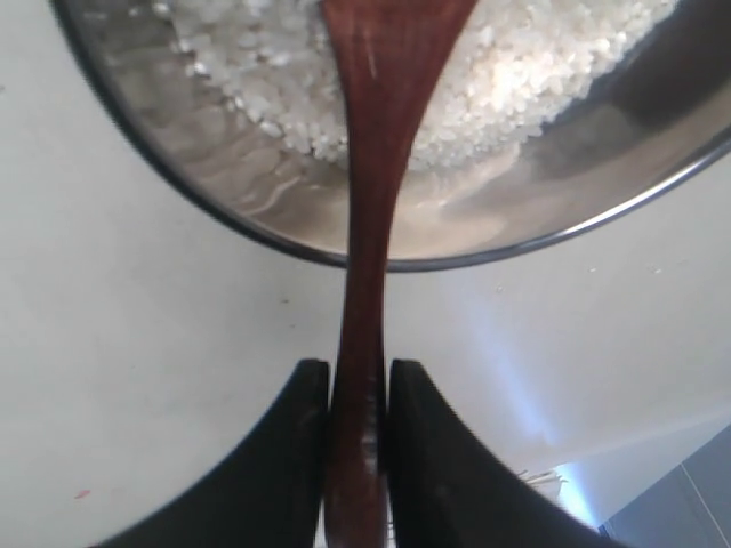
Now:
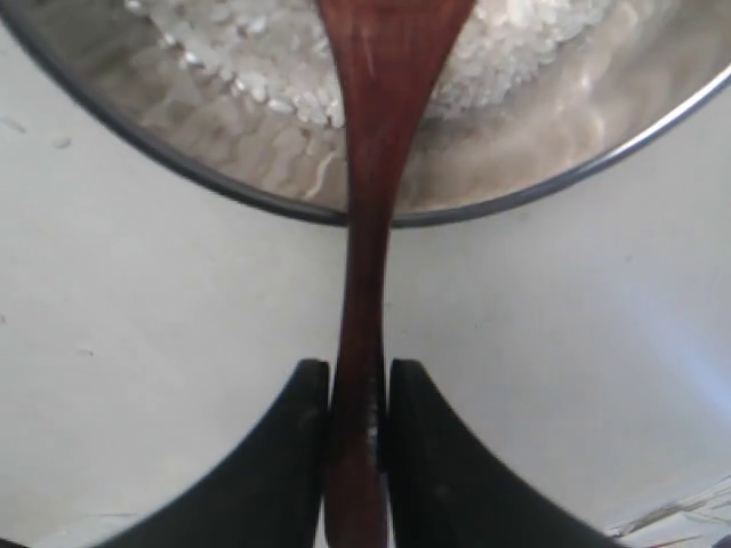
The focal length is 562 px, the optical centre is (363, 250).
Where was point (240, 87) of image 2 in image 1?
[238, 104]
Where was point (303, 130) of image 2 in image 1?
[282, 153]
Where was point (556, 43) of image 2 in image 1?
[516, 126]
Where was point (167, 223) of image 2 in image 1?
[83, 188]
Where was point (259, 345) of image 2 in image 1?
[145, 319]
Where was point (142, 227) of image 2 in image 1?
[53, 187]
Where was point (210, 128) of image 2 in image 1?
[195, 135]
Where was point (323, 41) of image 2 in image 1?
[333, 85]
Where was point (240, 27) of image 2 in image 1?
[261, 56]
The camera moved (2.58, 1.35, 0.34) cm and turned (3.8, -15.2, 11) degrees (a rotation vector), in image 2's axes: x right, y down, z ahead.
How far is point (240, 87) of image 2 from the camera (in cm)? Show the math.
Match in image 1: (238, 104)
Lens distortion: small
With the camera's turn undone = (238, 104) rotated by (-3.8, 15.2, -11) degrees = (368, 158)
Disparity in x = 368 - 240 = 128 px
Pixels from centre = 368 - 363 = 5 px
Depth = (focal length * move right - pixels from centre * move ahead) / disparity = (562 * 2.58 - 5 * 0.34) / 128 = (1449.96 - 1.7) / 128 = 1448.26 / 128 = 11.3 cm
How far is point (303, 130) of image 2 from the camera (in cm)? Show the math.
Match in image 1: (282, 153)
Lens distortion: small
With the camera's turn undone = (282, 153) rotated by (-3.8, 15.2, -11) degrees = (418, 194)
Disparity in x = 418 - 303 = 115 px
Pixels from centre = 418 - 363 = 55 px
Depth = (focal length * move right - pixels from centre * move ahead) / disparity = (562 * 2.58 - 55 * 0.34) / 115 = (1449.96 - 18.7) / 115 = 1431.26 / 115 = 12.4 cm
